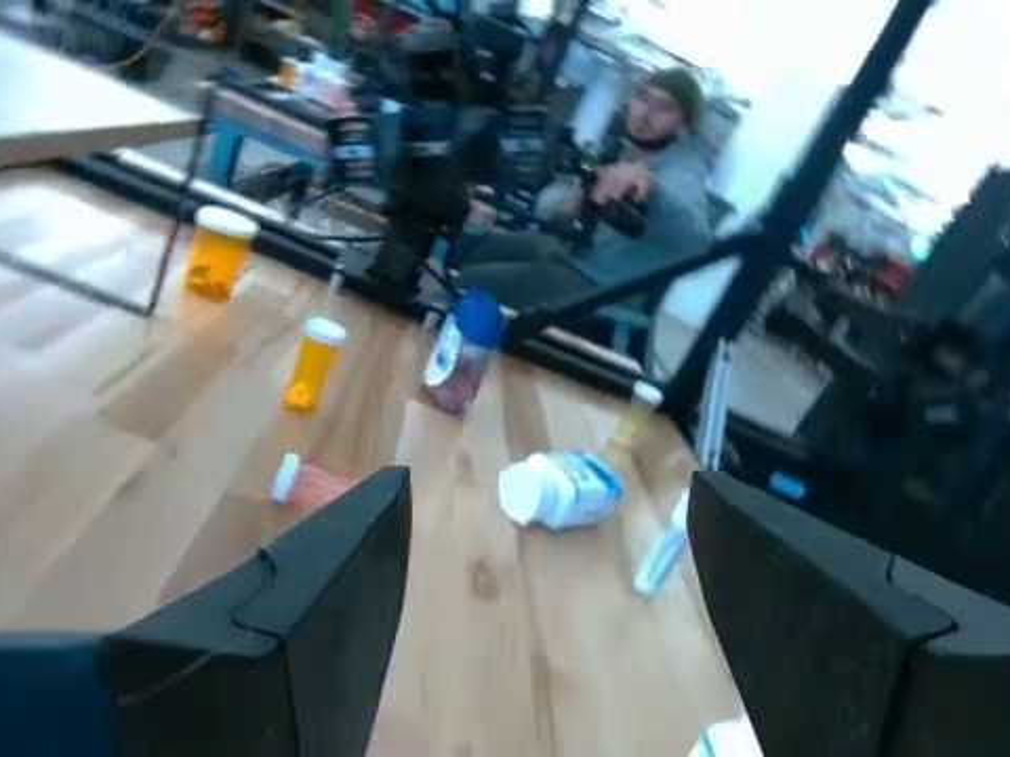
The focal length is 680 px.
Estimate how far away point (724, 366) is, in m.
0.775
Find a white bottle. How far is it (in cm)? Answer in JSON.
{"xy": [560, 490], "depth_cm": 46.3}
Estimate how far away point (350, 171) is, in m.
0.624
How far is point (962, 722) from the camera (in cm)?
5.4
